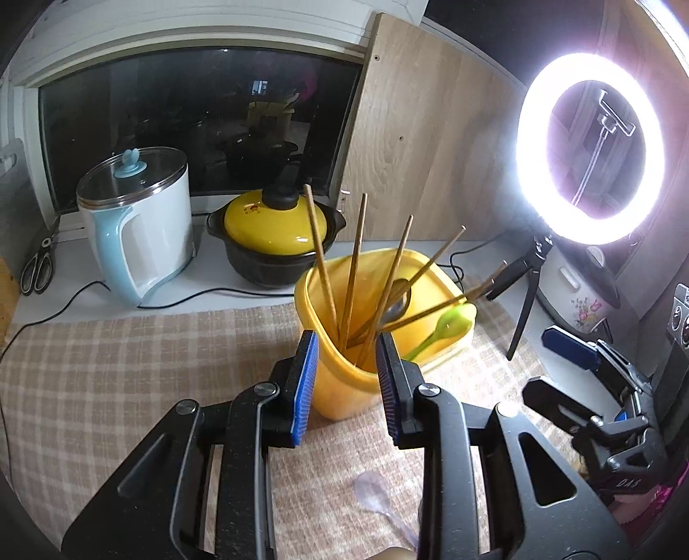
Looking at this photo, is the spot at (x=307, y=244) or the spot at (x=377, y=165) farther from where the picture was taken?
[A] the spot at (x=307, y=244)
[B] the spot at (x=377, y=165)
B
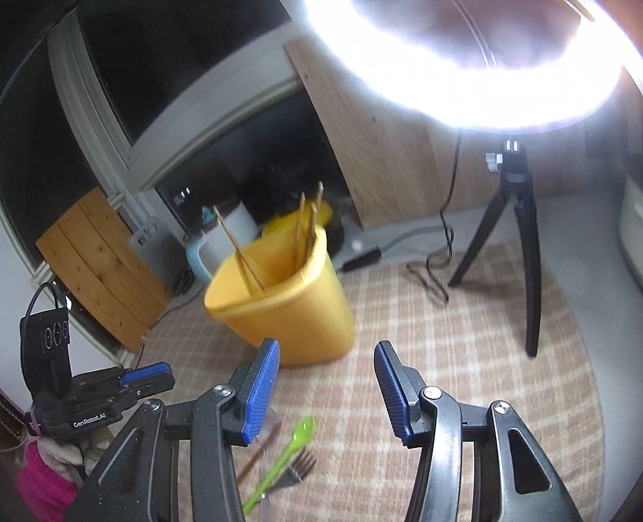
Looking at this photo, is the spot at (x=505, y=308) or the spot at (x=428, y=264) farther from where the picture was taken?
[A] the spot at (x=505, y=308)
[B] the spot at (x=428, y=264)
B
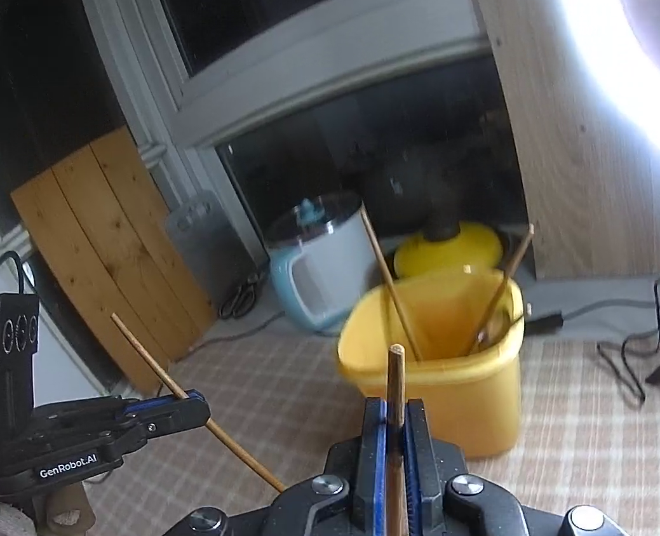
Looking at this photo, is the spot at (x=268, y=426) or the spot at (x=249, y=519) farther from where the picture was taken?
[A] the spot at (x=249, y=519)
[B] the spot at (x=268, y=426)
B
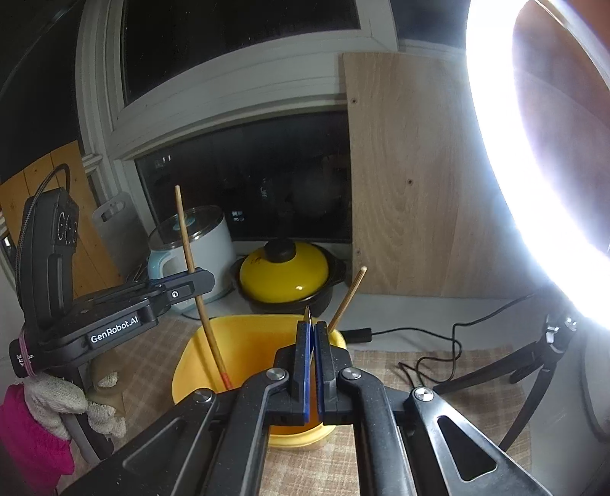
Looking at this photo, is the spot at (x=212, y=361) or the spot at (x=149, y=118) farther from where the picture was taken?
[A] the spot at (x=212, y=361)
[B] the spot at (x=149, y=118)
B
